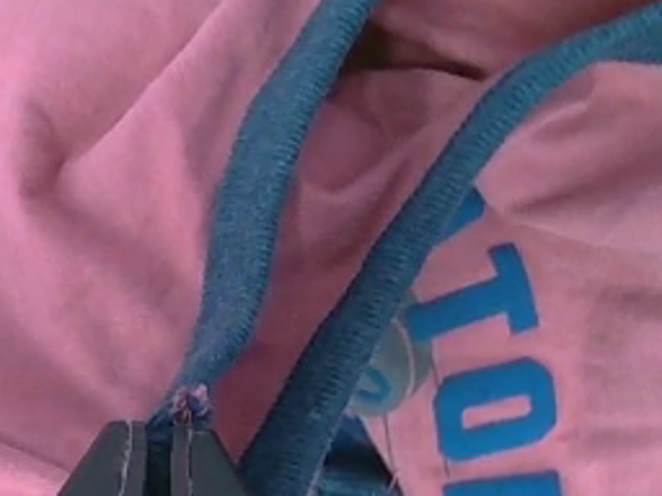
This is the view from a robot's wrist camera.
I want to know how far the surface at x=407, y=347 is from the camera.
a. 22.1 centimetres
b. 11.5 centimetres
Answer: a. 22.1 centimetres
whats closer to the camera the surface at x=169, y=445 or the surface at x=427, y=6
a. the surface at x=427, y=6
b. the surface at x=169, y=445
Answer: b. the surface at x=169, y=445
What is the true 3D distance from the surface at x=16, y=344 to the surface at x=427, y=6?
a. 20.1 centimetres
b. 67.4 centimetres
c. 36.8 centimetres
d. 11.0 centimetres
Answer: d. 11.0 centimetres
